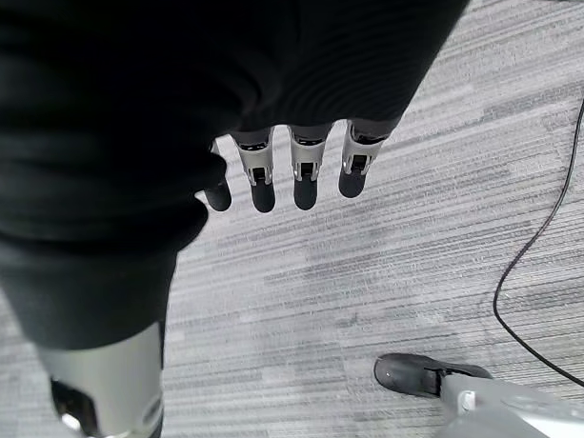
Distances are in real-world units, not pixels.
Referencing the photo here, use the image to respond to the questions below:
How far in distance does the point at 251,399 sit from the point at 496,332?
0.499 metres

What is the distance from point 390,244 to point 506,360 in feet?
0.892

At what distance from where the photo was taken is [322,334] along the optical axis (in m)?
0.619

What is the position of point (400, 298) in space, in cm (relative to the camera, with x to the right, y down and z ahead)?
(20.9, 15.4, 58.9)

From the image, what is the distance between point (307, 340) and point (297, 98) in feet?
2.019

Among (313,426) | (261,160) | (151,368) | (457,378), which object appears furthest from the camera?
(313,426)

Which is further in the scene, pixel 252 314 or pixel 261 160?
pixel 252 314

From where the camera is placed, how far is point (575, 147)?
57.0cm

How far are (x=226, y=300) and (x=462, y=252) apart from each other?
1.661 ft

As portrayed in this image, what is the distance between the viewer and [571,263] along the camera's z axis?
1.767 feet

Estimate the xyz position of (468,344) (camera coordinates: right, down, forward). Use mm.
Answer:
(313, 224, 545)

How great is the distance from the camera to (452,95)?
2.122ft

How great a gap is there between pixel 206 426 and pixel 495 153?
83.5 centimetres

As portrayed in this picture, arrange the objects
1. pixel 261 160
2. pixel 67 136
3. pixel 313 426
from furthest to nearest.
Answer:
pixel 313 426
pixel 261 160
pixel 67 136

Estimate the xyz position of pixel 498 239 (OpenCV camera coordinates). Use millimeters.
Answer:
(375, 38, 568)

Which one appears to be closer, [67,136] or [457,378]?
[67,136]

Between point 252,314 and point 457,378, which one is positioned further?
point 252,314

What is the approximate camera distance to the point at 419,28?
0.215ft

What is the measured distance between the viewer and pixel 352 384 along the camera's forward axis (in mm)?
585

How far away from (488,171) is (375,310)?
1.114ft

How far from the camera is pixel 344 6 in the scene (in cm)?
5.9

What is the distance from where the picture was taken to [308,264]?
0.655 metres

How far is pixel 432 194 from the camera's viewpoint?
0.616 m
